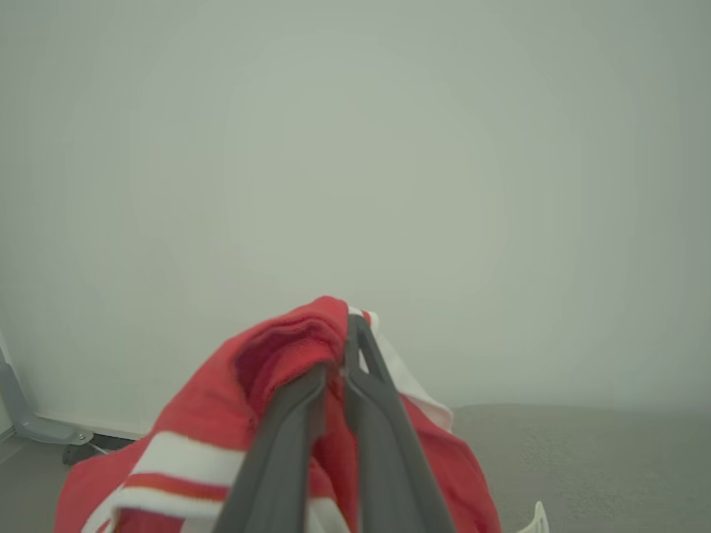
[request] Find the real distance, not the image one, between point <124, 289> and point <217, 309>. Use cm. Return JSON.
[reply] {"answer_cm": 20.6}
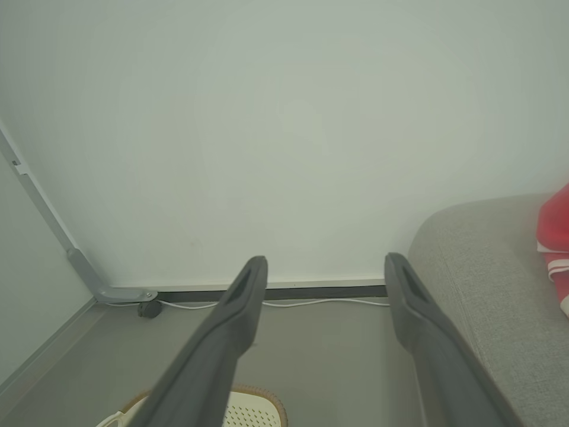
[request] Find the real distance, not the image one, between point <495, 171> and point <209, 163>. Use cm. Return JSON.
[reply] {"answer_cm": 64.8}
